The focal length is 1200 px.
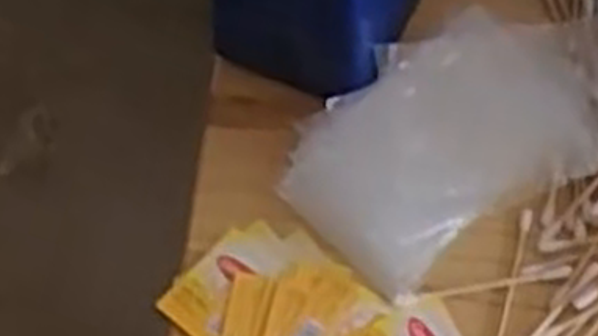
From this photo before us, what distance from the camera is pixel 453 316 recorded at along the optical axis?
1.511 ft

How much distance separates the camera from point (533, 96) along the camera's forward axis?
1.555 ft

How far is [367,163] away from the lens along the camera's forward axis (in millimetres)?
471

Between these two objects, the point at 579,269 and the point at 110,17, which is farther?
the point at 110,17

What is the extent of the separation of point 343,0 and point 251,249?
4.21 inches

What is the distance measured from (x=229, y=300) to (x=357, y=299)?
0.049 m

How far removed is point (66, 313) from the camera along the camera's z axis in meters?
1.004

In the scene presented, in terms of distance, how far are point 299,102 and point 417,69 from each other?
0.064 m

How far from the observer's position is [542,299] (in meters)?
0.463

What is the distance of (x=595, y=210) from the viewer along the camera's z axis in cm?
46.9

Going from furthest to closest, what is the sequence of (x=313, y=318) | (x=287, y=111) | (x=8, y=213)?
(x=8, y=213), (x=287, y=111), (x=313, y=318)

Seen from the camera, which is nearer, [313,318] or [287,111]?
[313,318]

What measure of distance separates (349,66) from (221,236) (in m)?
0.084

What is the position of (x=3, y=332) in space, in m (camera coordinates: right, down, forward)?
(-0.233, 0.130, 0.991)

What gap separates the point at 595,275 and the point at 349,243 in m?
0.097

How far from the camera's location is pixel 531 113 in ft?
1.549

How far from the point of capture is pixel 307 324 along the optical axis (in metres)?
0.460

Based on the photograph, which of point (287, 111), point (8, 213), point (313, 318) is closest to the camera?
point (313, 318)

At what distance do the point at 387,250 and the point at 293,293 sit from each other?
0.129 ft

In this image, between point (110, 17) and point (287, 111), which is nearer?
point (287, 111)

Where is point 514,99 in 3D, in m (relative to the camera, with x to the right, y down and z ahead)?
(0.086, -0.027, 0.472)

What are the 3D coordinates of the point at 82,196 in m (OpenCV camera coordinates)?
(-0.179, 0.023, 1.021)

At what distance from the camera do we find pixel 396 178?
0.466 meters
